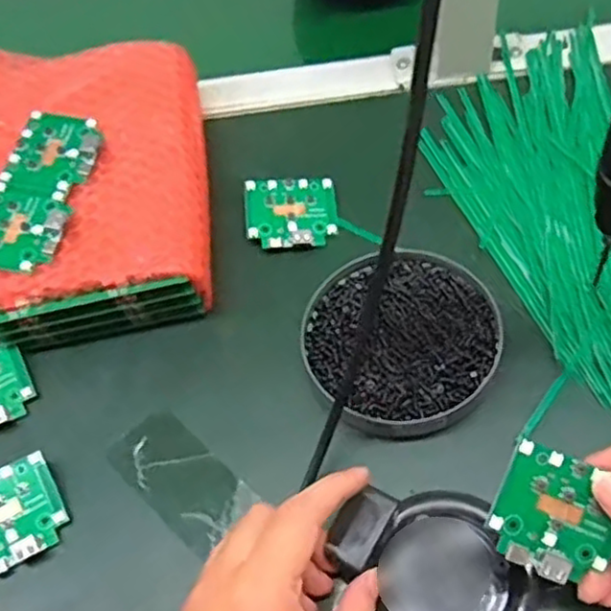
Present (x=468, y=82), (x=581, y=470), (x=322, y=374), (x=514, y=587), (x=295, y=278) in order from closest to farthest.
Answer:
1. (x=581, y=470)
2. (x=514, y=587)
3. (x=322, y=374)
4. (x=295, y=278)
5. (x=468, y=82)

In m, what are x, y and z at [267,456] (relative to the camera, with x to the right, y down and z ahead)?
(-0.021, 0.088, 0.393)

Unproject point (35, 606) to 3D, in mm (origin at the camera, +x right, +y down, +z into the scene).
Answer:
(-141, 160, 363)

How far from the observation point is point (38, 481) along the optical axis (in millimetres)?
388

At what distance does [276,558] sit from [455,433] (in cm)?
14.0

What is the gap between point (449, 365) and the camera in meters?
0.382

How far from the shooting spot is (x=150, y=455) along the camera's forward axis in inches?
15.69

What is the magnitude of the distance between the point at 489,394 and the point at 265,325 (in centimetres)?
14.7

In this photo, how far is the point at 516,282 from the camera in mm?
425

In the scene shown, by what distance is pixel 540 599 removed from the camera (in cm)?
32.5

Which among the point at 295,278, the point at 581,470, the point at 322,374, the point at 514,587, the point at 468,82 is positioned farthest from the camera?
the point at 468,82

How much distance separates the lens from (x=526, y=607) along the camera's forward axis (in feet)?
1.064

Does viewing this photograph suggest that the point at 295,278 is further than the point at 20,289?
Yes

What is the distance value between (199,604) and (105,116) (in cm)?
32.2

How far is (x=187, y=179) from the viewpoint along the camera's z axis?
1.471ft

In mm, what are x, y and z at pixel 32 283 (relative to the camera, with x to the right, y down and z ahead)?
(-155, -10, 415)

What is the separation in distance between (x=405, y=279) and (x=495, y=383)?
3.21 inches

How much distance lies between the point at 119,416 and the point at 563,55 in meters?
0.410

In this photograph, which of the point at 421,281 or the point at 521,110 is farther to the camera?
the point at 521,110

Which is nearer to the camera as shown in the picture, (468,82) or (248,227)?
(248,227)

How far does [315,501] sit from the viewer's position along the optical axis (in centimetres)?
30.8

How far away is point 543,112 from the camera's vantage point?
1.616 ft

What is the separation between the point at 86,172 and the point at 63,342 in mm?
106
